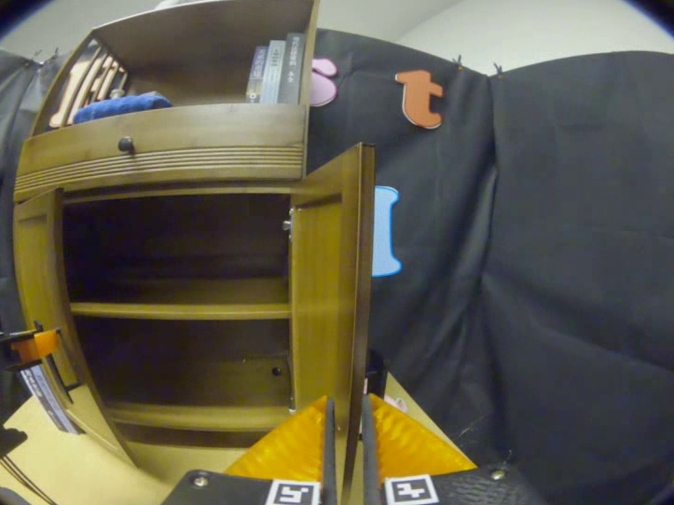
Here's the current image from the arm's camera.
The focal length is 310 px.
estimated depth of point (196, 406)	21.3 inches
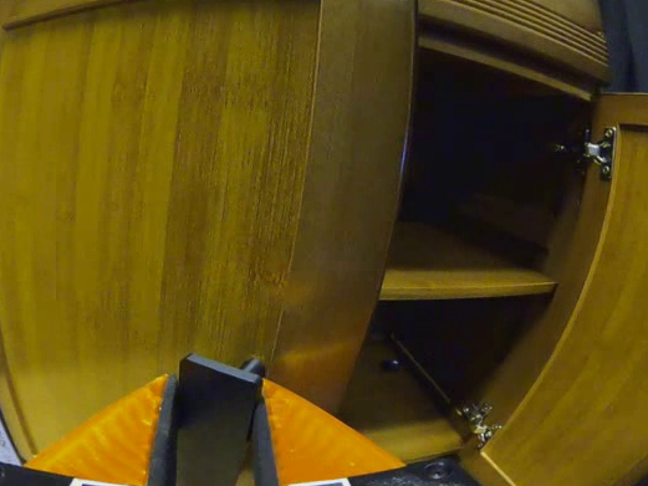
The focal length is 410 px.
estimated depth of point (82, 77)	5.5 inches
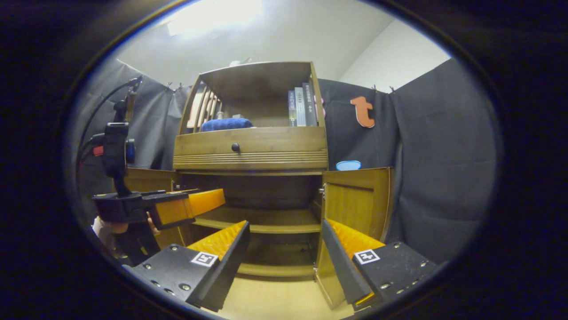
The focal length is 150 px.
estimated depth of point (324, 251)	14.9 inches
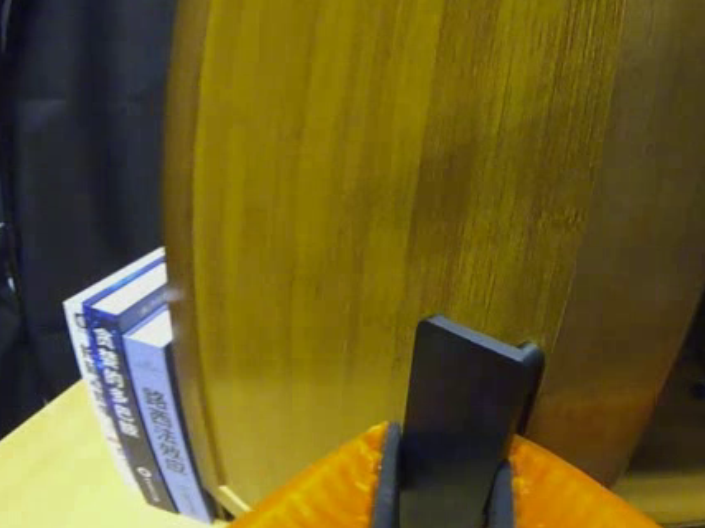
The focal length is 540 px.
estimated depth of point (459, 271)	5.6 inches
